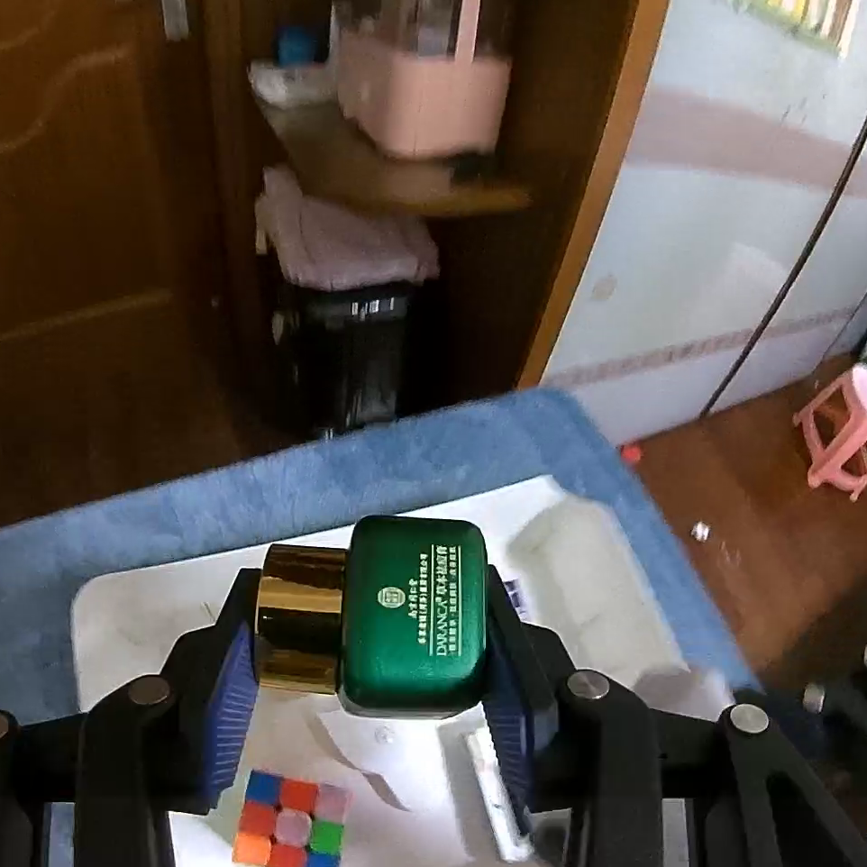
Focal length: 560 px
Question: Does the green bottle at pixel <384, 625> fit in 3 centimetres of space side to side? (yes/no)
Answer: no

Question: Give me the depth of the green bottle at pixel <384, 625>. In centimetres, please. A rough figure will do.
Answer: About 10 centimetres.

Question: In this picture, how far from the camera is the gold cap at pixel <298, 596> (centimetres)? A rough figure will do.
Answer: Approximately 10 centimetres.

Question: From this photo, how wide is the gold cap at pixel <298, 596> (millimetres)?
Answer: Roughly 16 millimetres.

